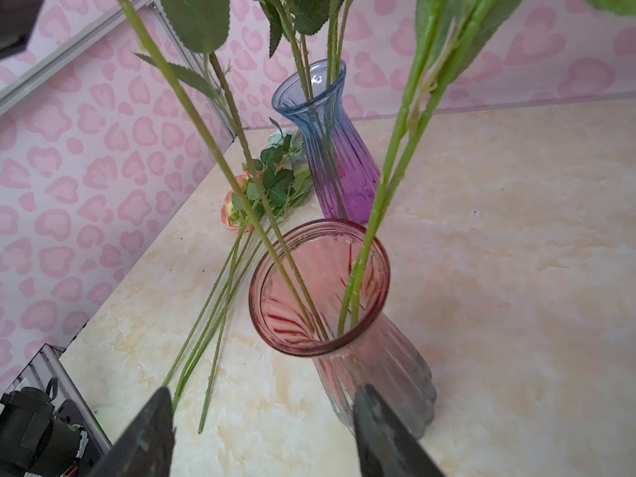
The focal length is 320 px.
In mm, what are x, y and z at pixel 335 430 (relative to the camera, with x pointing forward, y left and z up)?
(364, -15, -193)

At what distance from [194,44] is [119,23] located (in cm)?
69.8

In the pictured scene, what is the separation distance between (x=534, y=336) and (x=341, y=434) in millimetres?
214

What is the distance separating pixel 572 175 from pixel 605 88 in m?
0.177

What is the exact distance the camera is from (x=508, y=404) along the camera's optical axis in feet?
1.100

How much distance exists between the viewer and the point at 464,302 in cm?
40.3

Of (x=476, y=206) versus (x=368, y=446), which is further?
(x=476, y=206)

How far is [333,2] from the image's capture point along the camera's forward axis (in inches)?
9.68

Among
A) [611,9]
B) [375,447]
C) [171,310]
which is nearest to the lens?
[375,447]

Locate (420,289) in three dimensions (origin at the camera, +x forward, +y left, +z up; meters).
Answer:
(0.429, -0.121, -0.058)

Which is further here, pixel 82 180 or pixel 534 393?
pixel 82 180

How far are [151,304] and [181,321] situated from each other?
10.5 cm

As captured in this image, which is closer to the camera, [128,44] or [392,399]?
[392,399]

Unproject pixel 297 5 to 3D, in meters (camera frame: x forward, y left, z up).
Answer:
(0.253, 0.018, 0.178)

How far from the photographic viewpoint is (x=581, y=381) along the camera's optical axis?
330 millimetres

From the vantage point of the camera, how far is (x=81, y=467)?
42.2 centimetres

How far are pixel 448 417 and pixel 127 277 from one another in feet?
2.174

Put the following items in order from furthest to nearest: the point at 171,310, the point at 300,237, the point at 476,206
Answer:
the point at 171,310 → the point at 476,206 → the point at 300,237

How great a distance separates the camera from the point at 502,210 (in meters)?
0.459

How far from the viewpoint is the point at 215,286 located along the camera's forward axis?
539mm

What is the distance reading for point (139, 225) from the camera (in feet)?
2.575

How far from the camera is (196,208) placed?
29.44 inches

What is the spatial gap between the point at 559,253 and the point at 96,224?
848 mm
